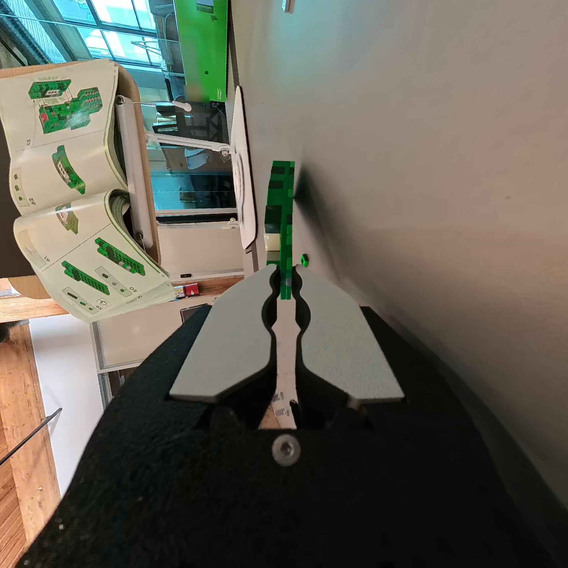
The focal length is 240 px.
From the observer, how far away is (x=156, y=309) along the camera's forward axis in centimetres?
348.6

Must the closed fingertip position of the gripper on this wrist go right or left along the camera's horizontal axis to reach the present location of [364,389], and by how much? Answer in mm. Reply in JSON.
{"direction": "right", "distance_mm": 22}

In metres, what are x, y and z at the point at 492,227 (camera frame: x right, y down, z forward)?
(0.055, -0.015, 0.063)

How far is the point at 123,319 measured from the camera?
11.100ft

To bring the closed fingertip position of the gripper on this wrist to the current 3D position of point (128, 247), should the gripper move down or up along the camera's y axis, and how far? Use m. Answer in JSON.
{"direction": "up", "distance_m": 0.038}

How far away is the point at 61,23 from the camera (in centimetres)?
390.6

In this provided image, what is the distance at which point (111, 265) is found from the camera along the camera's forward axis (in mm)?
327

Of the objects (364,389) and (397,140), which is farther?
(397,140)

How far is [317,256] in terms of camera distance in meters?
0.167

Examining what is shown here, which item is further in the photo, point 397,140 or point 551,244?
point 397,140

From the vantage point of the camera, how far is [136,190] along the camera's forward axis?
34.2 cm

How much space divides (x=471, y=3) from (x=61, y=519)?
0.482 ft

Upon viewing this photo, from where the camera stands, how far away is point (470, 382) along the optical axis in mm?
74

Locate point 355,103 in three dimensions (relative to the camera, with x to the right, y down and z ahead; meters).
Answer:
(0.033, -0.083, 0.110)

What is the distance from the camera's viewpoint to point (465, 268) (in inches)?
2.80

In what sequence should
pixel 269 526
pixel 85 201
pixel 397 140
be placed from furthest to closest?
pixel 85 201
pixel 397 140
pixel 269 526

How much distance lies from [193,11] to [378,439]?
54.6 cm

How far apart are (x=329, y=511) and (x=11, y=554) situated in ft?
17.678

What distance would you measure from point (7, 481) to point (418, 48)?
16.792 ft

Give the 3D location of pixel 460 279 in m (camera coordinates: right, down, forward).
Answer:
(0.054, -0.001, 0.073)

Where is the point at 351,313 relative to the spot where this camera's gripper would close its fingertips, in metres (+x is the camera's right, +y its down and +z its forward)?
(0.026, 0.020, -0.051)

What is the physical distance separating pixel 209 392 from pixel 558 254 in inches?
3.48

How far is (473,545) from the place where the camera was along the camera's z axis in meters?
0.038

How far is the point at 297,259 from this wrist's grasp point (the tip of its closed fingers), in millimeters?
65

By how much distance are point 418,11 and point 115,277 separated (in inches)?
15.48

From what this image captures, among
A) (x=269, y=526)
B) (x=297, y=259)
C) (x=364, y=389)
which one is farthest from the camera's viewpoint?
(x=297, y=259)

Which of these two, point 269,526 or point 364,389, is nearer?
point 269,526
